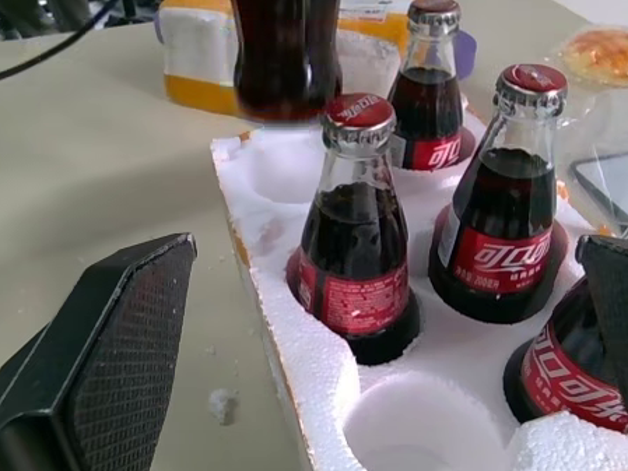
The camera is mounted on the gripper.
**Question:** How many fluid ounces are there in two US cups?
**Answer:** 16 US fluid ounces

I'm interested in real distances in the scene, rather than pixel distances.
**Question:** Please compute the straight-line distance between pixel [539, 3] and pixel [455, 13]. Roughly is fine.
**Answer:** About 63 centimeters

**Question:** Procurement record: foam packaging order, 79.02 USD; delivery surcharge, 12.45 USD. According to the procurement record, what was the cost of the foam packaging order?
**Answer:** The foam packaging order cost 79.02 USD.

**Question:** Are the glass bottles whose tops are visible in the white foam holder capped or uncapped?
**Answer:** The bottles whose tops are visible are capped.

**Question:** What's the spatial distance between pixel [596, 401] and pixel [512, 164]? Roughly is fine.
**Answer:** About 10 centimeters

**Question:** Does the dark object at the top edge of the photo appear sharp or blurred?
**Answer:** The dark object at the top edge appears blurred.

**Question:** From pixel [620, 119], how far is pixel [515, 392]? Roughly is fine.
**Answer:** About 38 centimeters

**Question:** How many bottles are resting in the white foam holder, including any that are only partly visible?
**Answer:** Four bottles

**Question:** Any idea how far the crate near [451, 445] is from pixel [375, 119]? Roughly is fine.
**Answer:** About 14 centimeters

